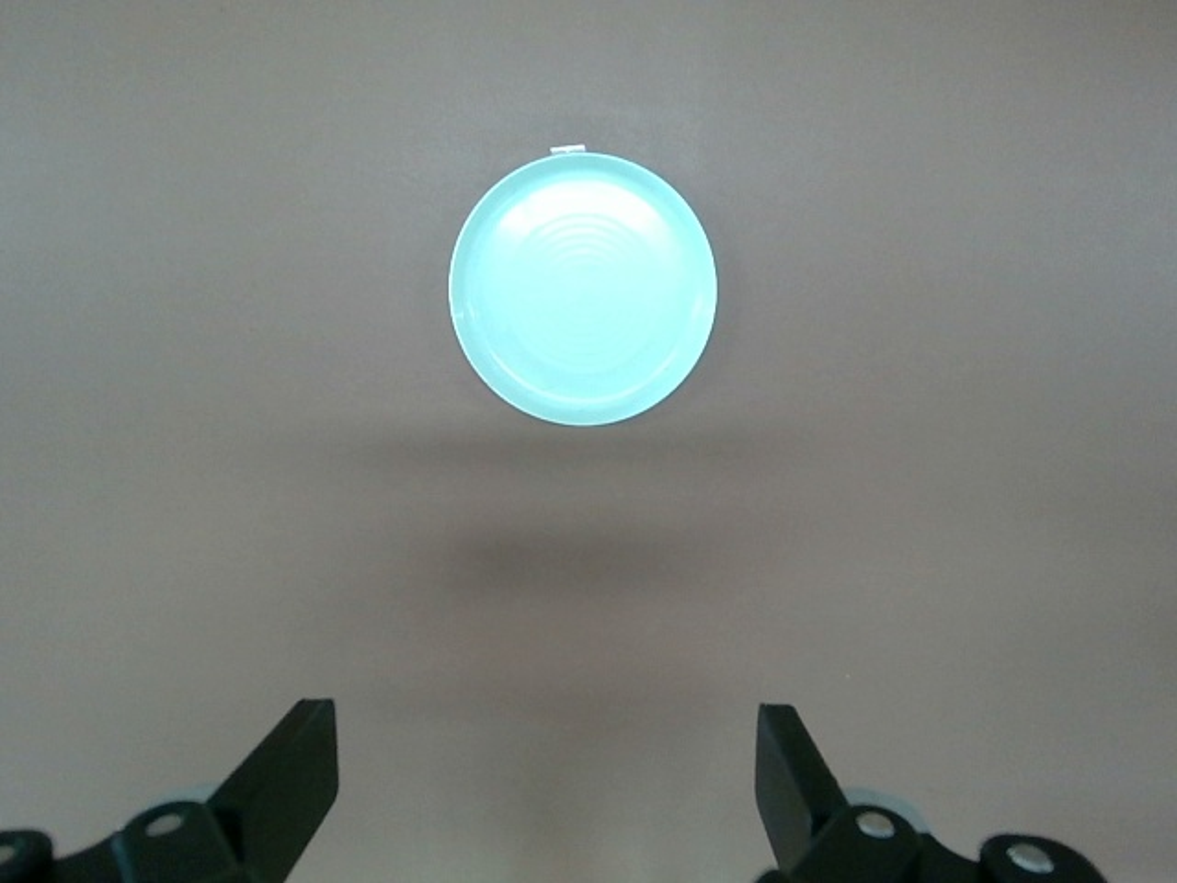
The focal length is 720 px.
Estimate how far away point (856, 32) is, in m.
0.47
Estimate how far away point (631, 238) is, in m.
0.50
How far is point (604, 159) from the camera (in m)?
0.48
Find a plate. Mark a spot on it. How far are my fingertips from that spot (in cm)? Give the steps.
Where the fingertips would meet: pixel (549, 719), depth ≈ 16.4 cm
Plate: pixel (582, 271), depth ≈ 50.2 cm
Forward = object depth - fingertip depth = 50.2 - 16.4 = 33.8 cm
Right of the fingertips ≈ 0.2 cm
Down from the fingertips ≈ -18.8 cm
Total distance = sqrt(forward^2 + right^2 + down^2) = sqrt(33.8^2 + 0.2^2 + (-18.8)^2) = 38.7 cm
